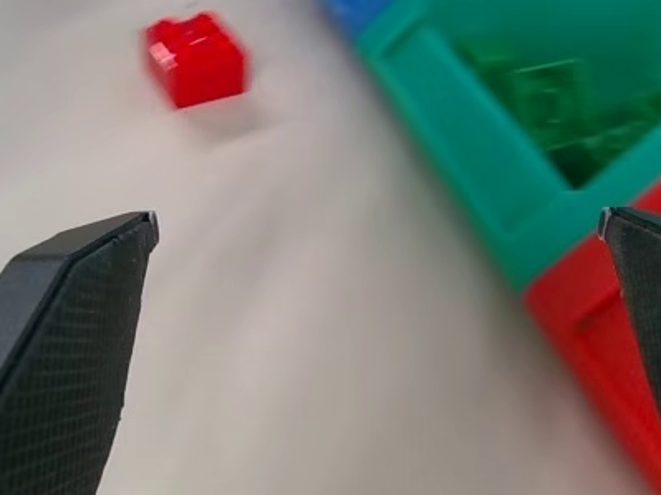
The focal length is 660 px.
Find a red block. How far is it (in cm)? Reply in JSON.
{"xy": [197, 60], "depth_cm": 25.0}
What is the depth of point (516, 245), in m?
0.181
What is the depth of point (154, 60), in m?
0.254
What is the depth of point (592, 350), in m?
0.161
